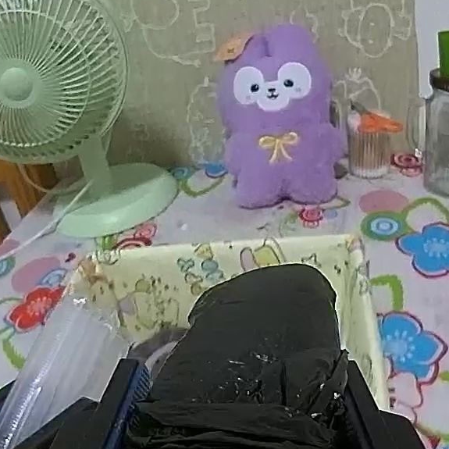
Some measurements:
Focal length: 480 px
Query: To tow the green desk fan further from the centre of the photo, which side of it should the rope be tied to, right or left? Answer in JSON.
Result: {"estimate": "left"}
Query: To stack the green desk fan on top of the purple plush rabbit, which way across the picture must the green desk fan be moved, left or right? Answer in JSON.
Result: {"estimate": "right"}
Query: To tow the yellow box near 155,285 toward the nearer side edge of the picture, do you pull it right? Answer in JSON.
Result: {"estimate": "no"}
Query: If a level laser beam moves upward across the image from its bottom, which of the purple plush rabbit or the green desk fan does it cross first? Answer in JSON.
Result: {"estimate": "the purple plush rabbit"}
